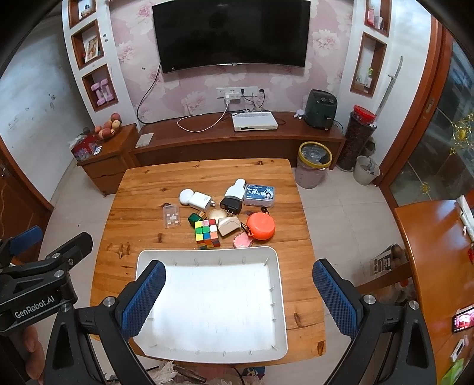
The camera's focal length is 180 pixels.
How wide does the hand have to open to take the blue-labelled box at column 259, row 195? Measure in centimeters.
Approximately 8.5cm.
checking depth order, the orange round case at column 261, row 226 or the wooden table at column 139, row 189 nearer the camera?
The orange round case.
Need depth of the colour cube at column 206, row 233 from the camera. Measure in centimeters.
Approximately 43.1cm.
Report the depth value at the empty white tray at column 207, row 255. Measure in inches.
Approximately 15.4in.
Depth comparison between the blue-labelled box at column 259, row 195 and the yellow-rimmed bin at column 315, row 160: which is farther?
The yellow-rimmed bin.
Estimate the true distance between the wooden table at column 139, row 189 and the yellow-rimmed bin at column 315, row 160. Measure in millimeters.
Approximately 1158mm.
